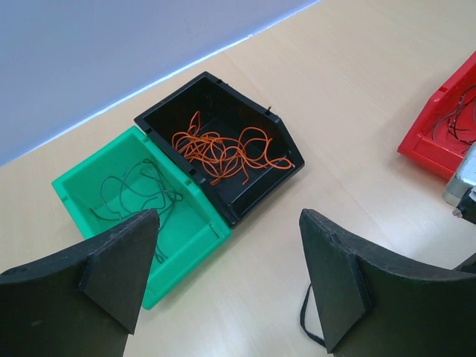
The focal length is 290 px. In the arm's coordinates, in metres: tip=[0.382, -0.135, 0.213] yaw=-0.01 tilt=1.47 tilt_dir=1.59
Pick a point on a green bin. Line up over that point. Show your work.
Green bin: pixel (186, 253)
Spot straight below the gripper: (271, 295)
Error right in the image: about -0.083 m
Error up in the image: about 0.037 m
Image right, in the arm's axes = (cos(yaw), sin(yaw)) = (cos(-0.01), sin(-0.01)) = (1.000, -0.010)
Image up, in the arm's axes = (-sin(yaw), cos(yaw)) = (0.010, 1.000)
Move = error right * image right + error up * image up = -0.083 * (1.000, -0.010) + 0.037 * (0.010, 1.000) = (-0.083, 0.038) m
New position = tip + move = (0.382, -0.135) + (-0.083, 0.038) = (0.299, -0.097) m
Distance to move = sqrt((-0.083)^2 + 0.038^2) = 0.091 m
Already lined up (within 0.02 m)? 0.091 >= 0.02, so no
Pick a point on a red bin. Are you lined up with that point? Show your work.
Red bin: pixel (439, 126)
Spot straight below the gripper: (271, 295)
Error right in the image: about 0.229 m
Error up in the image: about 0.192 m
Image right, in the arm's axes = (cos(yaw), sin(yaw)) = (cos(-0.01), sin(-0.01)) = (1.000, -0.010)
Image up, in the arm's axes = (-sin(yaw), cos(yaw)) = (0.010, 1.000)
Move = error right * image right + error up * image up = 0.229 * (1.000, -0.010) + 0.192 * (0.010, 1.000) = (0.231, 0.190) m
New position = tip + move = (0.382, -0.135) + (0.231, 0.190) = (0.613, 0.055) m
Distance to move = sqrt(0.231^2 + 0.190^2) = 0.299 m
Lined up (within 0.02 m)? 0.299 >= 0.02, so no
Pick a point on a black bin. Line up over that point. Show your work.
Black bin: pixel (260, 193)
Spot straight below the gripper: (271, 295)
Error right in the image: about -0.001 m
Error up in the image: about 0.102 m
Image right, in the arm's axes = (cos(yaw), sin(yaw)) = (cos(-0.01), sin(-0.01)) = (1.000, -0.010)
Image up, in the arm's axes = (-sin(yaw), cos(yaw)) = (0.010, 1.000)
Move = error right * image right + error up * image up = -0.001 * (1.000, -0.010) + 0.102 * (0.010, 1.000) = (0.000, 0.102) m
New position = tip + move = (0.382, -0.135) + (0.000, 0.102) = (0.382, -0.033) m
Distance to move = sqrt(0.000^2 + 0.102^2) = 0.102 m
Already lined up (within 0.02 m)? 0.102 >= 0.02, so no
